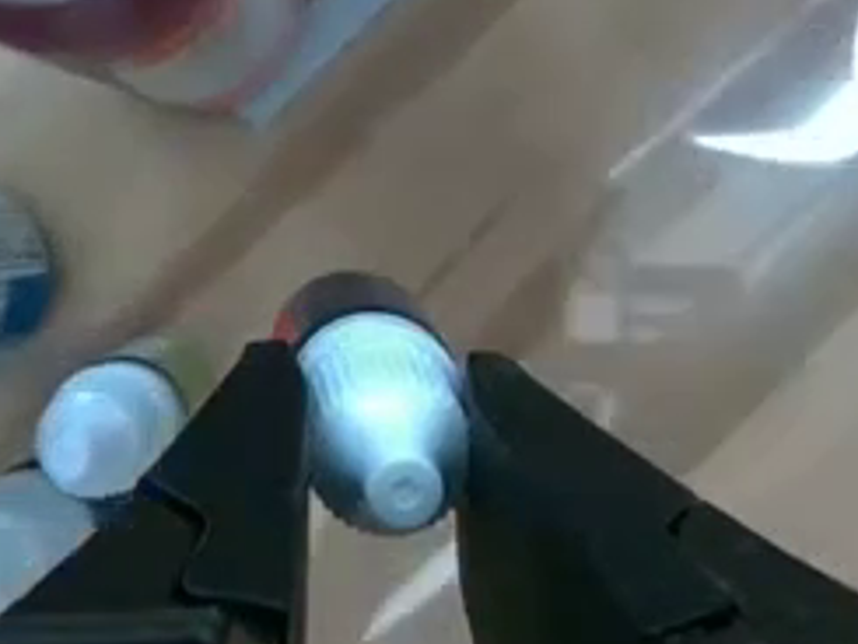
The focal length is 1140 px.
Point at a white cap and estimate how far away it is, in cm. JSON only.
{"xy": [110, 418], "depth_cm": 15.2}
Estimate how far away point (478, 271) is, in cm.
18.6
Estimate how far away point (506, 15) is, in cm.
18.5
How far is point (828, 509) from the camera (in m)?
0.180
